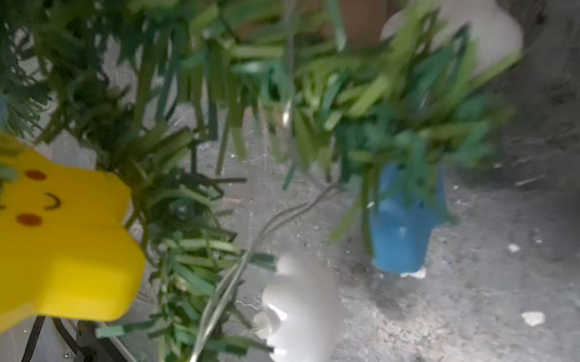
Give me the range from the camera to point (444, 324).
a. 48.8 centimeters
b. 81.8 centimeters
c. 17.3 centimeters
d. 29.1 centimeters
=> c
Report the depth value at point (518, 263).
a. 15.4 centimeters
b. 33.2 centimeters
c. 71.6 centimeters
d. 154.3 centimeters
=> a
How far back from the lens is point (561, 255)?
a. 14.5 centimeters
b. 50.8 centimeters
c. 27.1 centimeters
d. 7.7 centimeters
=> a
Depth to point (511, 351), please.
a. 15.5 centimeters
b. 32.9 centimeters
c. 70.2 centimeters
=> a
